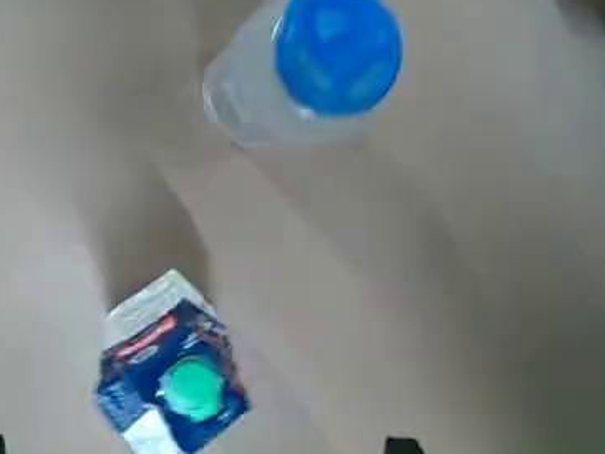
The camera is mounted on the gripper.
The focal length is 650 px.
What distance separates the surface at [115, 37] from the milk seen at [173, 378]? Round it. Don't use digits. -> Thirty centimetres.
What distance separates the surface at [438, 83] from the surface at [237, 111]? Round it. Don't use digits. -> Twenty-three centimetres.
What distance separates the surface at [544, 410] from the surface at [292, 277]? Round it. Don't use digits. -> Thirty centimetres.
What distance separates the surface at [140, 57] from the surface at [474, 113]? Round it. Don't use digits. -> Thirty-one centimetres.
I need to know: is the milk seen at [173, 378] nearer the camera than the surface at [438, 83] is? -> Yes.
